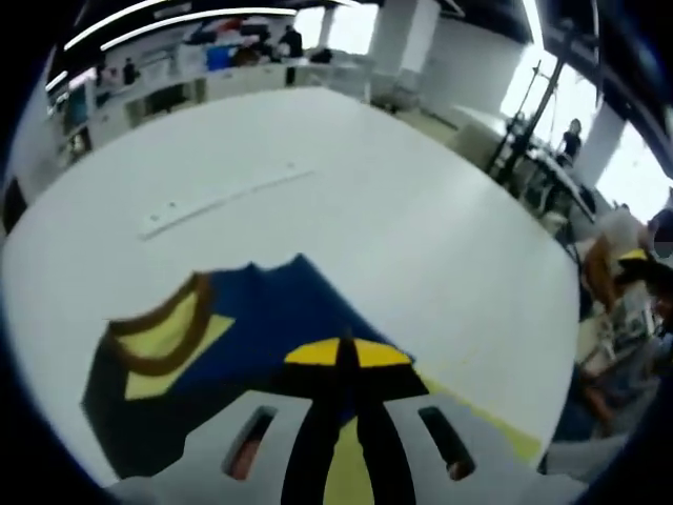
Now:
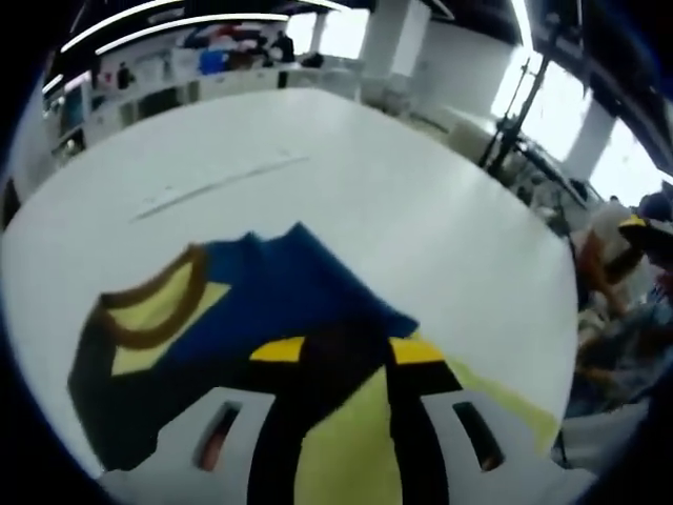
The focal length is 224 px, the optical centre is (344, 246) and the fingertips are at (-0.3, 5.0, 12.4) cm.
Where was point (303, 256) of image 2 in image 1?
[303, 287]
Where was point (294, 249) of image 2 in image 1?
[295, 280]
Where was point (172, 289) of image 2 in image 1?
[179, 319]
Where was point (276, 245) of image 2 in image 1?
[277, 275]
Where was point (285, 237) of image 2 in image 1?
[286, 267]
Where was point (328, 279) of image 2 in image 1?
[328, 313]
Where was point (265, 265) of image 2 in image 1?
[267, 295]
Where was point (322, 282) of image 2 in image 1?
[321, 316]
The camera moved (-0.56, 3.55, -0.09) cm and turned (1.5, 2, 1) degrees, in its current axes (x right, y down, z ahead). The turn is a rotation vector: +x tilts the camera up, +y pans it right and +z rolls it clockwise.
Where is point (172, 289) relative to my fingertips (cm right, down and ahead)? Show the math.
Same point in image 1: (179, 319)
Lens distortion: too large to triangulate
Depth ≈ 15.1 cm
Right of the camera ≈ -15.1 cm
Down from the camera ≈ 3.8 cm
Offset = (right, down, depth) - fingertips = (-15.1, 3.8, 15.1) - (-0.3, 5.0, 12.4) = (-14.8, -1.2, 2.7) cm
Between the fingers? no
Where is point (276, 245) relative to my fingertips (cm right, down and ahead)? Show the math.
Same point in image 1: (277, 275)
Lens distortion: small
Without the rotation = (277, 275) rotated by (-1.5, -2, -1) degrees = (269, 283)
Disparity in y = 283 - 245 = 38 px
Pixels from centre = 283 - 246 = 37 px
Depth = (focal length * move down - pixels from centre * move ahead) / disparity = (224 * 3.55 - 37 * (-0.09)) / 38 = (795.2 - (-3.33)) / 38 = 798.53 / 38 = 21.0 cm
Right of the camera ≈ -6.7 cm
Down from the camera ≈ -0.1 cm
Offset = (right, down, depth) - fingertips = (-6.7, -0.1, 21.0) - (-0.3, 5.0, 12.4) = (-6.4, -5.1, 8.6) cm
Between the fingers? no
